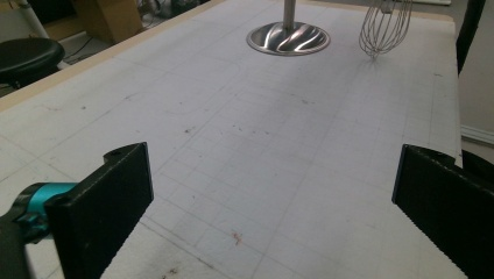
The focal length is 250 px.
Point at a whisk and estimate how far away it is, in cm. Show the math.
Position in the image: (386, 21)
Endpoints: (364, 22), (406, 32)
Size in the image = sqrt((406 - 364)^2 + (32 - 22)^2) = 43 px
Physical size ≈ 8.1 cm
Depth = focal length * physical size / size in the image = 250 * 8.1 / 43 = 47.1 cm
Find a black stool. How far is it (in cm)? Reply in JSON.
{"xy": [32, 56], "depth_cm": 95.0}
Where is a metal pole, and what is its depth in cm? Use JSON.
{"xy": [289, 18], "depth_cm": 43.6}
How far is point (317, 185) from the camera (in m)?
0.224
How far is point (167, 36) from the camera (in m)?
0.491
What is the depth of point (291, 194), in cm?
21.8
